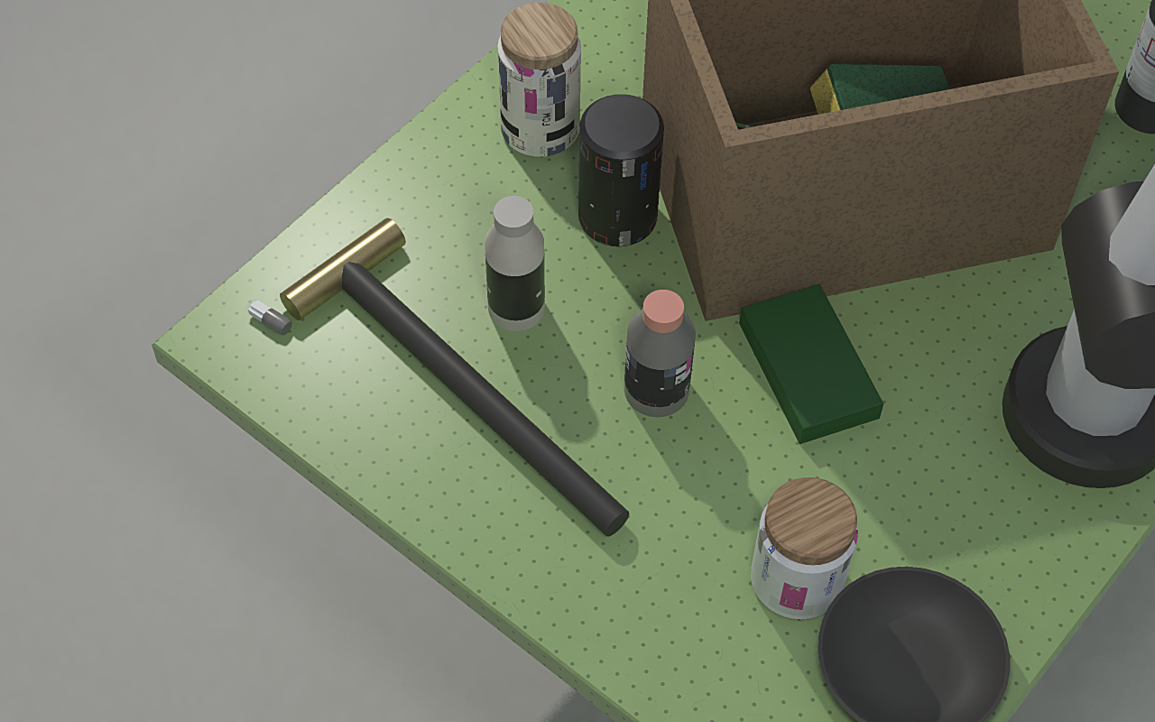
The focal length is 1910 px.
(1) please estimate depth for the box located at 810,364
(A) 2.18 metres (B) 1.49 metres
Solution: (B)
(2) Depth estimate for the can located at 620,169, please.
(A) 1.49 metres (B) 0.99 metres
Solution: (A)
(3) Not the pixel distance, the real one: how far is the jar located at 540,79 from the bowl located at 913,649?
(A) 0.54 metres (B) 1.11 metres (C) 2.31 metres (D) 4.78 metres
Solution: (A)
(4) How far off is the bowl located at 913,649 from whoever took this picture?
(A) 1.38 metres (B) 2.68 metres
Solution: (A)
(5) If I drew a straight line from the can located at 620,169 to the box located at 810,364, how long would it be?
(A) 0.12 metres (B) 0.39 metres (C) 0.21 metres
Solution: (C)
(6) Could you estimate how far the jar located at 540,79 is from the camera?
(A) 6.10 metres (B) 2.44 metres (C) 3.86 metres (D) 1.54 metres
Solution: (D)
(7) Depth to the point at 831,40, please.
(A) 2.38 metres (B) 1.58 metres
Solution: (B)
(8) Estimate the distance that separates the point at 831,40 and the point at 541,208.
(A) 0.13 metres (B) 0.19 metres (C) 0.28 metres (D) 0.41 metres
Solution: (C)
